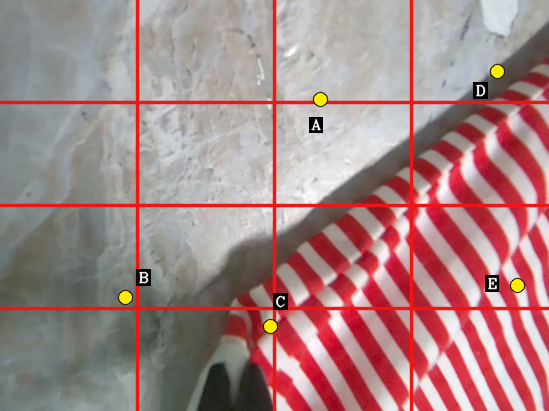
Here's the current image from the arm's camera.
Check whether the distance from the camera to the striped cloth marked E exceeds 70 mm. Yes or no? Yes.
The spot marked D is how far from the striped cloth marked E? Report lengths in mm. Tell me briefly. Roughly 70 mm in a straight line.
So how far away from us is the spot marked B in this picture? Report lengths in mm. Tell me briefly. Roughly 98 mm.
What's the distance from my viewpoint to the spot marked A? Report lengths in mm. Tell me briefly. Its depth is about 102 mm.
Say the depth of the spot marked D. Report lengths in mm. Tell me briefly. Close to 124 mm.
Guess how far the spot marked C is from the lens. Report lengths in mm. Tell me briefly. Somewhere near 106 mm.
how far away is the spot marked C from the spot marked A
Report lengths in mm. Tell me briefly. ~59 mm
